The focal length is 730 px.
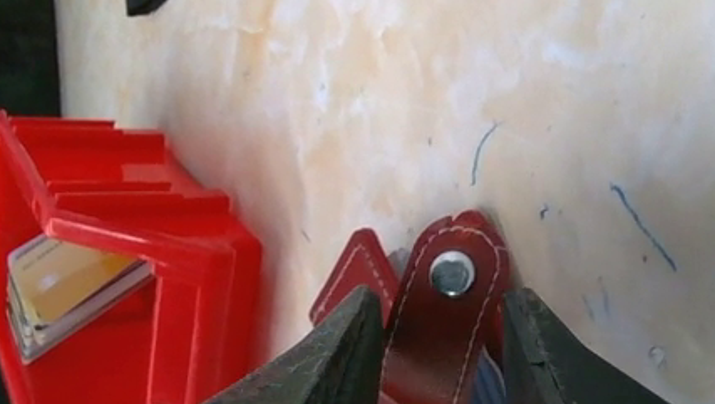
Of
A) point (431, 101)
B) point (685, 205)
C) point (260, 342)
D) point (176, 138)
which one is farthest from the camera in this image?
point (176, 138)

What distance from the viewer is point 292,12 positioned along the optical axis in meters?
0.29

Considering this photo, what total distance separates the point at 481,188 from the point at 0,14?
52.0cm

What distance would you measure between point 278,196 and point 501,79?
0.14 meters

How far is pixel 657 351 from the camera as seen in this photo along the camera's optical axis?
0.488ft

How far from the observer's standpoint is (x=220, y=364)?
298 mm

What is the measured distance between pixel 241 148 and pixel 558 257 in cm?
18.8

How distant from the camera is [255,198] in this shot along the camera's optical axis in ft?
1.05

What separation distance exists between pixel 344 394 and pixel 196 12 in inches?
11.93

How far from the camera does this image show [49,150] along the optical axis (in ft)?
1.19

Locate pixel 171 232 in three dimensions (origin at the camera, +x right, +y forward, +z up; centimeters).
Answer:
(-7.1, 29.8, -1.2)

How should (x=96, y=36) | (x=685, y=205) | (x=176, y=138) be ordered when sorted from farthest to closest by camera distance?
(x=96, y=36), (x=176, y=138), (x=685, y=205)

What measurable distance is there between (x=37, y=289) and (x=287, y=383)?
11.14 inches

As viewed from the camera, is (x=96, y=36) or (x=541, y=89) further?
(x=96, y=36)

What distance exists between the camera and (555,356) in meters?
0.10

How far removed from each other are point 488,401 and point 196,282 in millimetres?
138

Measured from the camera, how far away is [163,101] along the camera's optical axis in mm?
414

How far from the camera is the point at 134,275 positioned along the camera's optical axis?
0.34 meters

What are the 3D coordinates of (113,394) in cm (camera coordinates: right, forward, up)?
(-11.4, 36.3, -9.1)

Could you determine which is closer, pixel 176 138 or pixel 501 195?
pixel 501 195

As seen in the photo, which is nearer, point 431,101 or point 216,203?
point 431,101

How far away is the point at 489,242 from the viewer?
180 mm

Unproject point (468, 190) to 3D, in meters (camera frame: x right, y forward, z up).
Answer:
(0.031, 0.201, 0.003)
